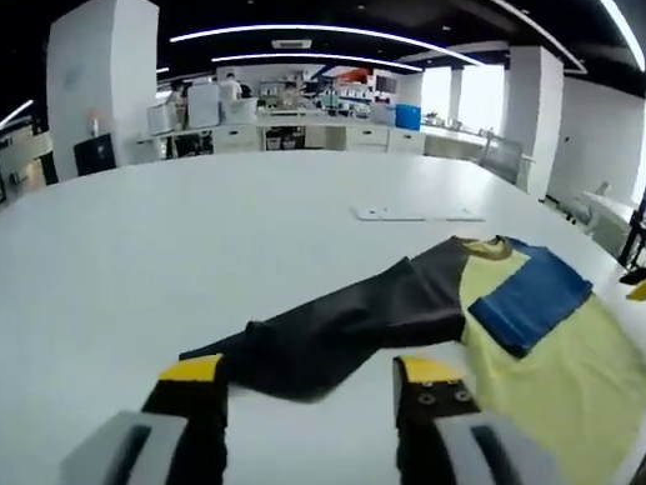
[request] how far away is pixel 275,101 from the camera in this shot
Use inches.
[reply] Roughly 198.8 inches
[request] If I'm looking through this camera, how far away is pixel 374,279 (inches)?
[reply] Roughly 11.7 inches
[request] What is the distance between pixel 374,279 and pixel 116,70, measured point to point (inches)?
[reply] Roughly 110.3 inches
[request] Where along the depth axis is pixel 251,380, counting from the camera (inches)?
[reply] Roughly 7.4 inches
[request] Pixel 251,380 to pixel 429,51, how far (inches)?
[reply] Roughly 277.4 inches
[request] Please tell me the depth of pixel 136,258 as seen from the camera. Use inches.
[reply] Roughly 13.3 inches
